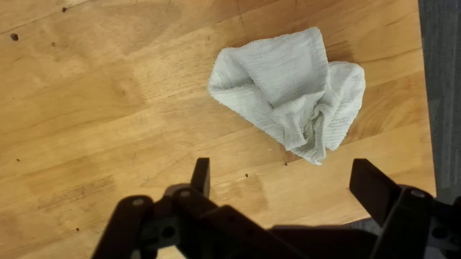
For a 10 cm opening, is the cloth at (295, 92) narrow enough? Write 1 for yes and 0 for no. 0
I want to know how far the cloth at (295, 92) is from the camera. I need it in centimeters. 33.6 cm
